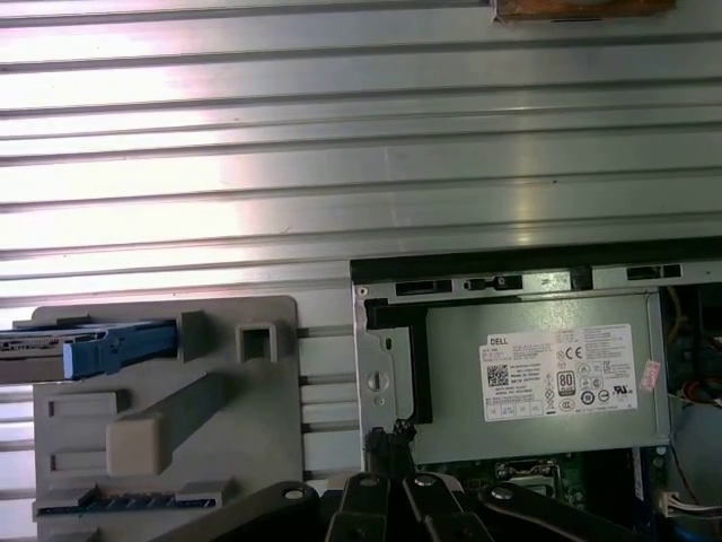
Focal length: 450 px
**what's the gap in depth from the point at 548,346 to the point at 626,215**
0.16 m

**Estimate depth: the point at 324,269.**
0.38 m

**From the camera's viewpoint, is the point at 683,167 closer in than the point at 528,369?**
nope

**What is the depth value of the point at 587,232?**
0.38 m

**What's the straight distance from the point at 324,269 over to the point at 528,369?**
0.20 m

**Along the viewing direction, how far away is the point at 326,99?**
0.38 m

